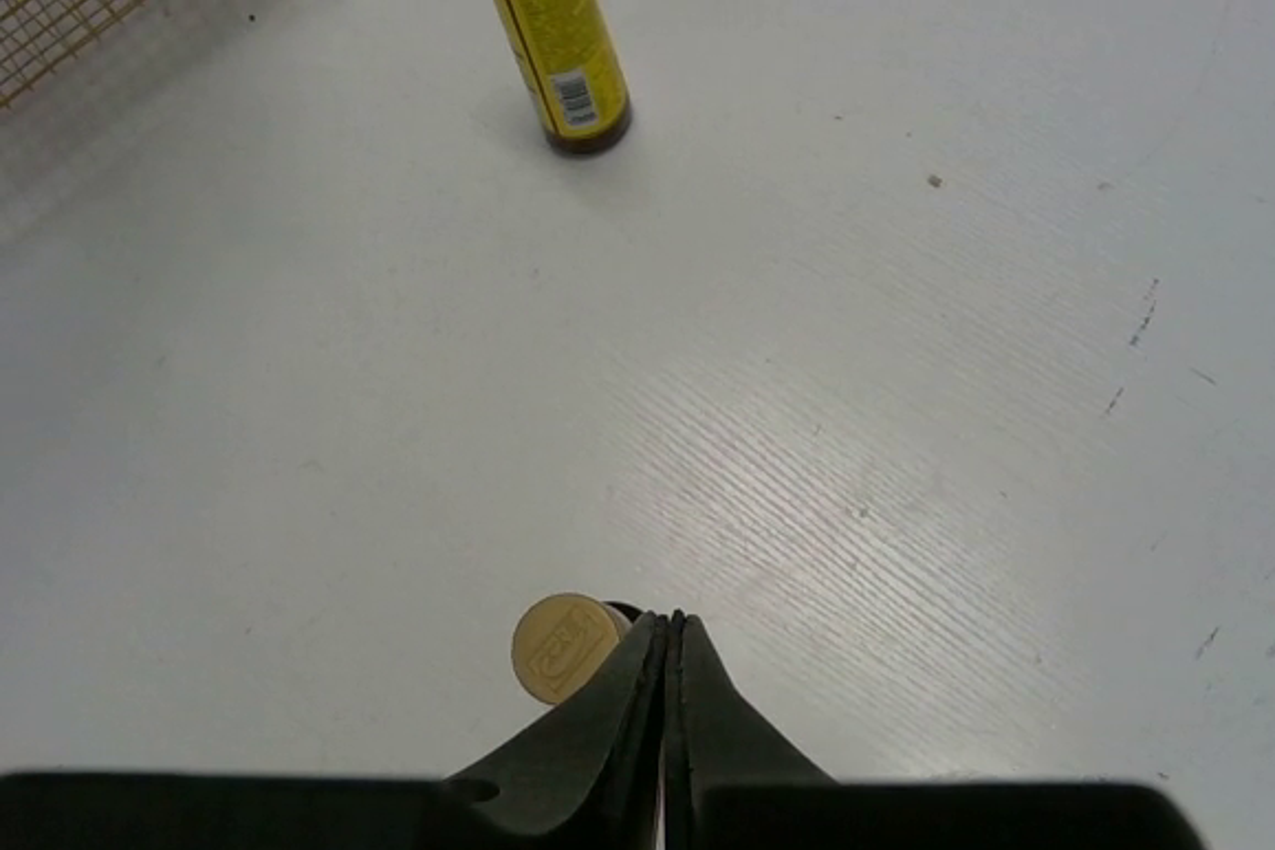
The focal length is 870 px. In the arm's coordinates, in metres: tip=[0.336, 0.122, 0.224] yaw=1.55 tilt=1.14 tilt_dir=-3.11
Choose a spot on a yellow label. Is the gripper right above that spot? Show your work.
Yellow label: pixel (567, 73)
Going straight down, the gripper lands at: (740, 709)
Gap right in the image ≈ -0.070 m
Gap up in the image ≈ 0.259 m
Image right, in the arm's axes = (cos(yaw), sin(yaw)) = (cos(1.55), sin(1.55)) = (0.021, 1.000)
Image up, in the arm's axes = (-sin(yaw), cos(yaw)) = (-1.000, 0.021)
Move = gap right · image right + gap up · image up = -0.070 · (0.021, 1.000) + 0.259 · (-1.000, 0.021) = (-0.260, -0.065) m
Target = tip + move = (0.336, 0.122) + (-0.260, -0.065) = (0.076, 0.057) m
Length of the move = √((-0.260)² + (-0.065)²) = 0.268 m
Lined up (within 0.02 m)? 0.268 ≥ 0.02, so no
